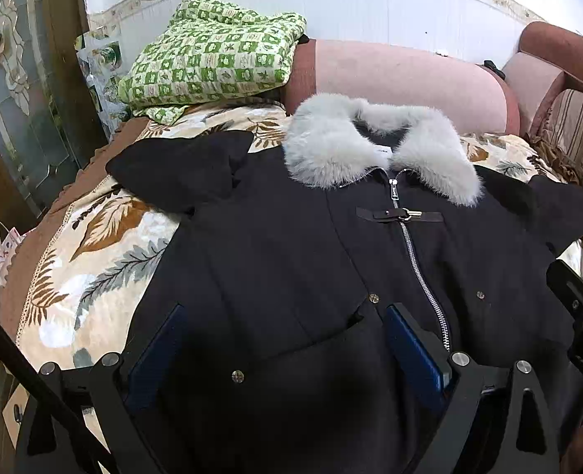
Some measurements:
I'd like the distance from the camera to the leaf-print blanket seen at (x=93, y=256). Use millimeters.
The camera is 285 millimetres from the leaf-print blanket seen at (x=93, y=256).
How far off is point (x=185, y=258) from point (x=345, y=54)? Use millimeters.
The distance is about 668 millimetres.
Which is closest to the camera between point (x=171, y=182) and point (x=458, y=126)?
The closer one is point (x=171, y=182).
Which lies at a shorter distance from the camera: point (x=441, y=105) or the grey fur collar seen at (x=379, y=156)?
The grey fur collar seen at (x=379, y=156) is closer to the camera.
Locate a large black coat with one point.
(x=288, y=256)
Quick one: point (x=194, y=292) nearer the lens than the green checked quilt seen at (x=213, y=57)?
Yes
